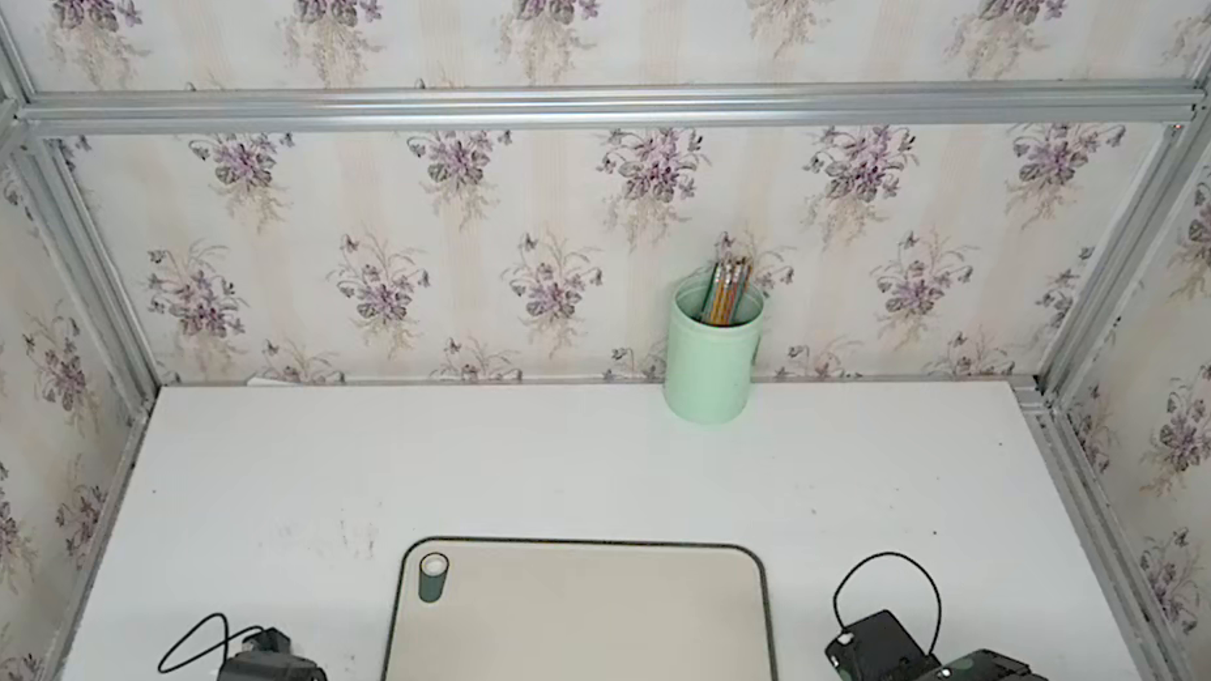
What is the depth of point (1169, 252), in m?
1.062
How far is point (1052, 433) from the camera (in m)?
1.216
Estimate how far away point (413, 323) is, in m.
1.205
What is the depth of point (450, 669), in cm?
99.4
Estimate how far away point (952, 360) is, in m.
1.269
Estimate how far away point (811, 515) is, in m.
1.108
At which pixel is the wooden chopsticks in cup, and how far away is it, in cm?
(728, 279), 110.6 cm
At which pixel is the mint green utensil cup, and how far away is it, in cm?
(710, 366), 114.0 cm
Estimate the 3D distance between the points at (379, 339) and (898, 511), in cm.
67.2
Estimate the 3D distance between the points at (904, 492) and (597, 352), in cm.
41.8
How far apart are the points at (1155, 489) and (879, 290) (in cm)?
38.9
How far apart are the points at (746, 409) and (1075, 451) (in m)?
0.430
